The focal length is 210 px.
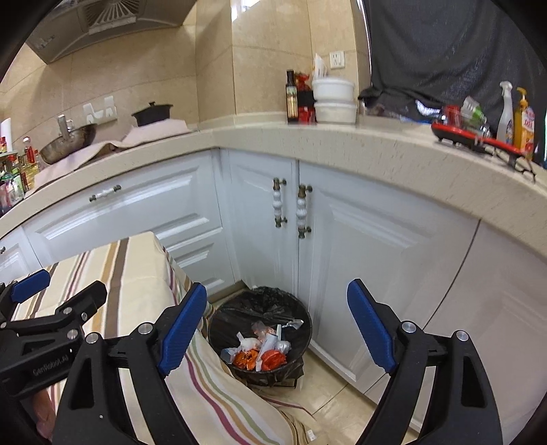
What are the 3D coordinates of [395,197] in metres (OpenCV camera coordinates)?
(0.169, -0.046, 0.262)

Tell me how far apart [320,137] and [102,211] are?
0.67m

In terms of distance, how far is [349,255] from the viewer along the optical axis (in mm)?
380

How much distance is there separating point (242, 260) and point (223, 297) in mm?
256

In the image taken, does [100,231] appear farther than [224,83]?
No

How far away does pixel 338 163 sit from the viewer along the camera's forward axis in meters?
0.29

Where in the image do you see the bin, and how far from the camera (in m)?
(236, 312), 0.575 m

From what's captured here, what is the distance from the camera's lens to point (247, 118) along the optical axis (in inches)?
29.74

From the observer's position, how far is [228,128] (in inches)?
21.77

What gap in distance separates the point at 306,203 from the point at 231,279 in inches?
26.10

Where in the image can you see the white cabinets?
[359, 246]

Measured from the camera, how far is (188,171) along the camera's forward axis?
656mm

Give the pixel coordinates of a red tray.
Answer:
(478,140)

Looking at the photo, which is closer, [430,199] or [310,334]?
[430,199]

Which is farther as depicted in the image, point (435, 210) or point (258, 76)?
point (258, 76)

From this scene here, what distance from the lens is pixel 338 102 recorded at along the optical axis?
0.67 metres

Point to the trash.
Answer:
[260,349]

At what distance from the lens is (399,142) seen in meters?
0.20

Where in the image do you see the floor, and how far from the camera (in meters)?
[328,394], 0.571 meters

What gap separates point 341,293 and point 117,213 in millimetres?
700

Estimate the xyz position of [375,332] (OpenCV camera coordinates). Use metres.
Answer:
(0.046, 0.047, 0.080)

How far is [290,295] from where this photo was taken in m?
0.58
